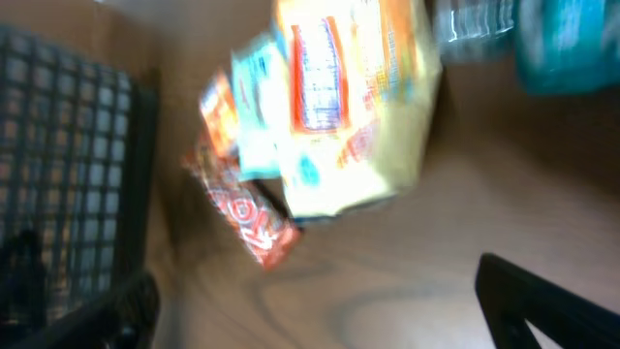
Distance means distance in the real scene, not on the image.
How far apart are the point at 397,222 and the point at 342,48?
123 millimetres

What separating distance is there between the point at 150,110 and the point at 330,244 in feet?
1.229

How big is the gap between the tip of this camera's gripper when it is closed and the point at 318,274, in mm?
168

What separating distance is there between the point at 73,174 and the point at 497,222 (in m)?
0.451

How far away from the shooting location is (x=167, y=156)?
44.9cm

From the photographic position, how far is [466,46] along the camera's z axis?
17.1 cm

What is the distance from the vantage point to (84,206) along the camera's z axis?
39.7cm

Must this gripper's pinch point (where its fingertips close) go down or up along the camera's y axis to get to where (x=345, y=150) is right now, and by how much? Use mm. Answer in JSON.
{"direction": "up", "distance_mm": 49}

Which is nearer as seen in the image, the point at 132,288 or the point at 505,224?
the point at 132,288

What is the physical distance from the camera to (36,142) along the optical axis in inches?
14.04

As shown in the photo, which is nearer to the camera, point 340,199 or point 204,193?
point 340,199

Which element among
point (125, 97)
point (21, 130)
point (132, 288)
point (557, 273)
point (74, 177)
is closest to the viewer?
point (132, 288)

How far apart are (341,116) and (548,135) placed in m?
0.120

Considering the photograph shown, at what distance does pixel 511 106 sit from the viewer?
180 millimetres

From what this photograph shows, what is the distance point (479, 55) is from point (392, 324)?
175mm

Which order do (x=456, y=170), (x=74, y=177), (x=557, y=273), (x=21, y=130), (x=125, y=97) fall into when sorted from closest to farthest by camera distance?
(x=557, y=273), (x=456, y=170), (x=21, y=130), (x=74, y=177), (x=125, y=97)

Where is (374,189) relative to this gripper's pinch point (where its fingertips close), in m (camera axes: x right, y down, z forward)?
(0.037, -0.026, 0.077)

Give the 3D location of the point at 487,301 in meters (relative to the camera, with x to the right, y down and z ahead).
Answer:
(0.052, 0.037, 0.089)

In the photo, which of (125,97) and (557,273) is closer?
(557,273)

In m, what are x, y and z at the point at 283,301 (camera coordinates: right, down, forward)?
(-0.021, 0.114, 0.276)

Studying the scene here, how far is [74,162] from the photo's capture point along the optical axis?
15.24 inches

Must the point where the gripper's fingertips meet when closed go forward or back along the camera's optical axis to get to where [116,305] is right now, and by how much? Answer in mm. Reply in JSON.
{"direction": "back", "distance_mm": 19}

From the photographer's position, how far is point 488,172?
0.603 feet

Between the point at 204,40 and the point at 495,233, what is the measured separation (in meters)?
0.402

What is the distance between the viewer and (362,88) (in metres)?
0.216

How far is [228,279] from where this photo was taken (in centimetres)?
32.9

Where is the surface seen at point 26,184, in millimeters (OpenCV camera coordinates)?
(-315, 13, 350)
